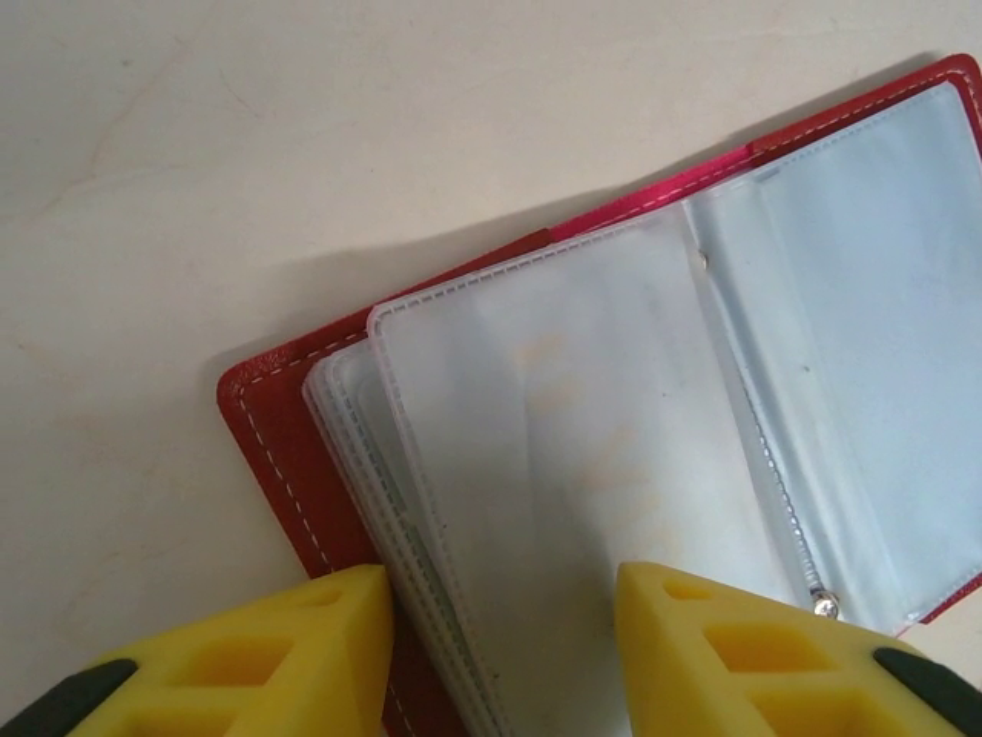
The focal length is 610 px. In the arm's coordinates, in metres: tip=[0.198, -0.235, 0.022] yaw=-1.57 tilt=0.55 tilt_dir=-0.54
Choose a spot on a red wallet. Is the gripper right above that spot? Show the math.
Red wallet: at (278, 446)
Going straight down, the gripper lands at: (501, 592)
Offset right in the picture ≈ -0.033 m
Offset up in the picture ≈ 0.023 m
Picture right, in the arm's axes = (cos(yaw), sin(yaw)) = (cos(-1.57), sin(-1.57)) = (0.001, -1.000)
Picture up, in the arm's axes = (-sin(yaw), cos(yaw)) = (1.000, 0.001)
Move = offset right × picture right + offset up × picture up = -0.033 × (0.001, -1.000) + 0.023 × (1.000, 0.001) = (0.023, 0.033) m
Goal = tip + move = (0.198, -0.235) + (0.023, 0.033) = (0.221, -0.202) m
Distance to move = √(0.023² + 0.033²) = 0.040 m
Lined up (within 0.02 m)? 0.040 ≥ 0.02, so no
